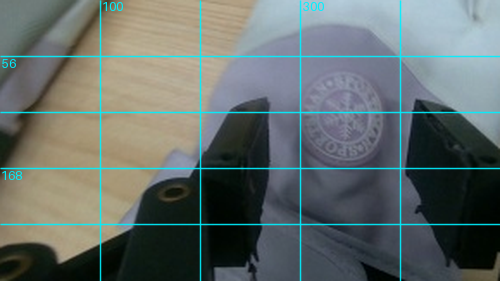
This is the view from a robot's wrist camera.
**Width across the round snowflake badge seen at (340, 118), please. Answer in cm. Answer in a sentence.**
The round snowflake badge seen at (340, 118) has a width of 3 centimeters.

